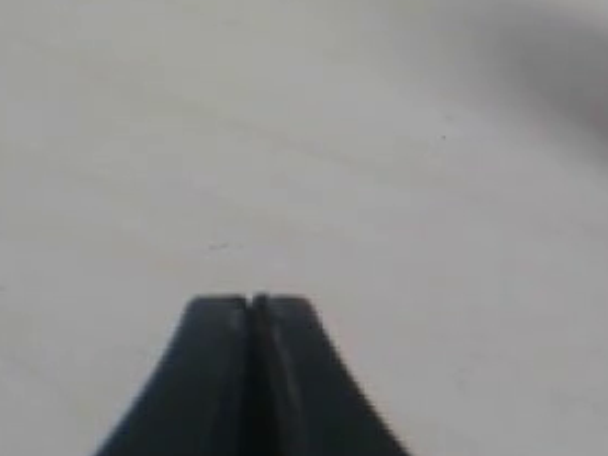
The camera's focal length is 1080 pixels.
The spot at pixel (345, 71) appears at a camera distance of 49 centimeters.
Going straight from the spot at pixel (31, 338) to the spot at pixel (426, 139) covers 21 centimeters.
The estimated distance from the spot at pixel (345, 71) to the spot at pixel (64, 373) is 22 centimeters.
